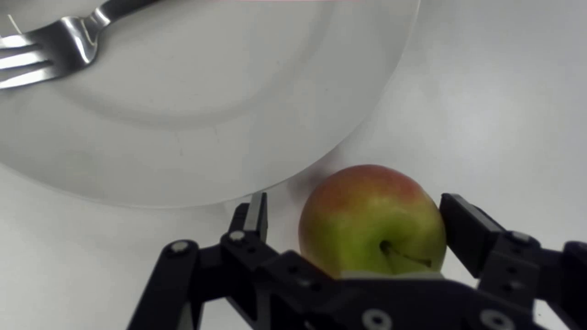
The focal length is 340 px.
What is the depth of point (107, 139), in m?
0.184
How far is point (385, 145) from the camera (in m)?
0.205
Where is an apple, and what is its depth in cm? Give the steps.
Pixel: (371, 220)
Endpoints: (299, 221), (443, 221)
Span in pixels = 443 − 299 = 144 px
Real span ≈ 6.6 cm
Distance = focal length × real span ÷ span in pixels = 340 × 6.6 ÷ 144 = 15.6 cm
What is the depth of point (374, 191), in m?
0.152
